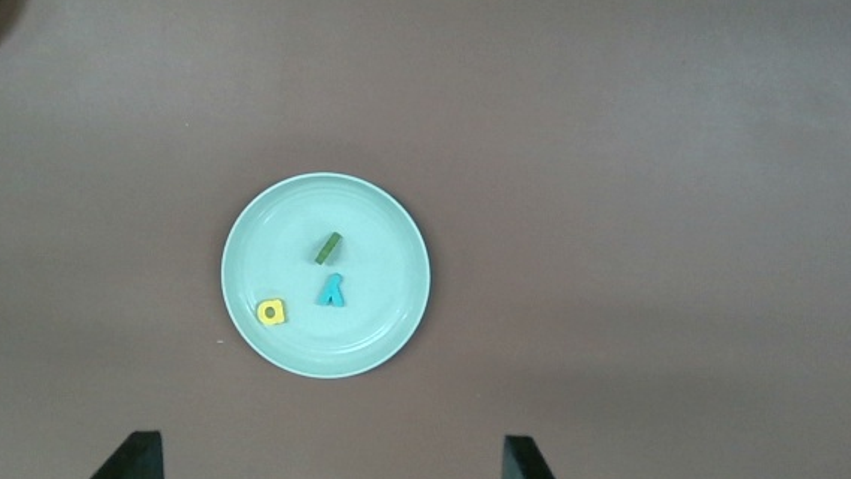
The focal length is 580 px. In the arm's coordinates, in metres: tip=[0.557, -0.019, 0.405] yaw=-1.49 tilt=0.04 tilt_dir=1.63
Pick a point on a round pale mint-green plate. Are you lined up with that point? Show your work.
Round pale mint-green plate: at (277, 238)
Where the gripper would land: (376, 251)
Offset right in the image ≈ -0.097 m
Offset up in the image ≈ 0.013 m
Image right, in the arm's axes = (cos(yaw), sin(yaw)) = (cos(-1.49), sin(-1.49)) = (0.081, -0.997)
Image up, in the arm's axes = (-sin(yaw), cos(yaw)) = (0.997, 0.081)
Move = offset right × image right + offset up × image up = -0.097 × (0.081, -0.997) + 0.013 × (0.997, 0.081) = (0.005, 0.098) m
Target = tip + move = (0.557, -0.019) + (0.005, 0.098) = (0.562, 0.079) m
Length of the move = √(0.005² + 0.098²) = 0.098 m
Lined up (within 0.02 m)? 0.098 ≥ 0.02, so no
